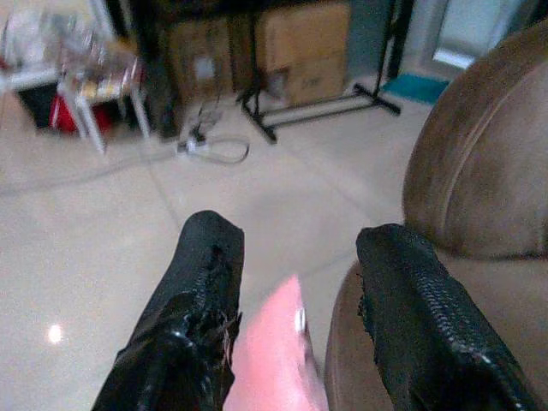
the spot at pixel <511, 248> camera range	463 millimetres
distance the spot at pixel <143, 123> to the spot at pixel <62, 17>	487 millimetres
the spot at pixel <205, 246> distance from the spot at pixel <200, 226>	13 millimetres
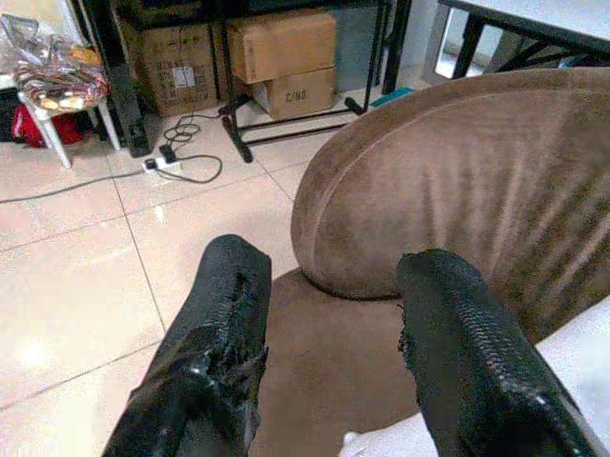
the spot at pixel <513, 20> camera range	692 millimetres
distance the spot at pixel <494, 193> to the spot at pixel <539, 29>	357 millimetres
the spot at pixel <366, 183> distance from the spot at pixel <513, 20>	459 millimetres
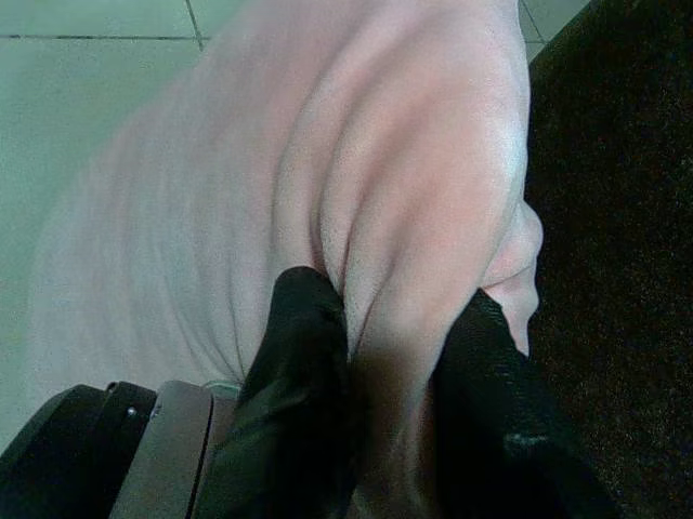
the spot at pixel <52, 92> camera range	414 millimetres
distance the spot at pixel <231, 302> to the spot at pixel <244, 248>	17 millimetres
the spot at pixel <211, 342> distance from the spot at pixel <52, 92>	401 millimetres
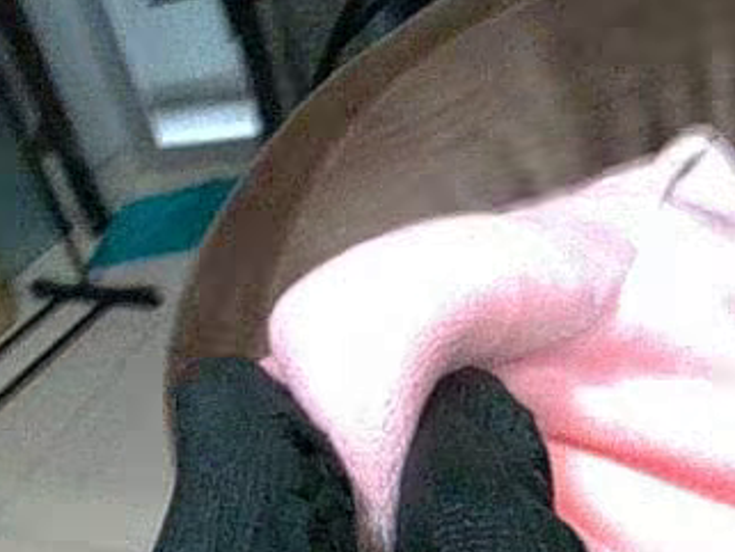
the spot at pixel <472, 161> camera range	593 millimetres
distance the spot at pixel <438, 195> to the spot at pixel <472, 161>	32 millimetres
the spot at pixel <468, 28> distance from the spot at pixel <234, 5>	392 millimetres
